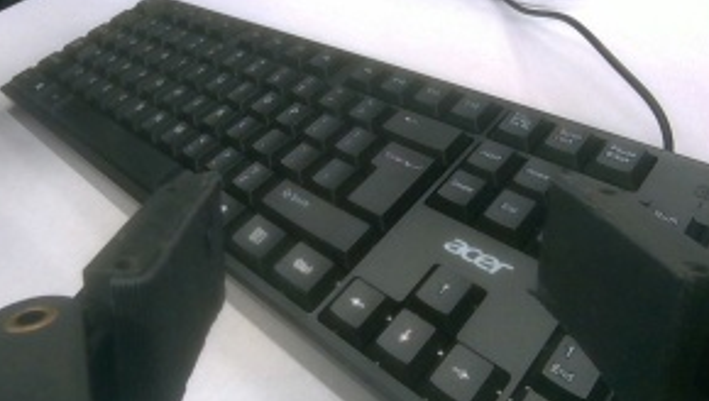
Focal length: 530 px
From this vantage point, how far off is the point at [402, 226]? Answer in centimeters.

19

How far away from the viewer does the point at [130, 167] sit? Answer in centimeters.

24

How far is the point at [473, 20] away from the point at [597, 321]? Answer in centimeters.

26

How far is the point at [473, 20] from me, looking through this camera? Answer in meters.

0.31

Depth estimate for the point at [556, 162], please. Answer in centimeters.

20

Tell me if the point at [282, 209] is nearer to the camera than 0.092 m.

Nope.

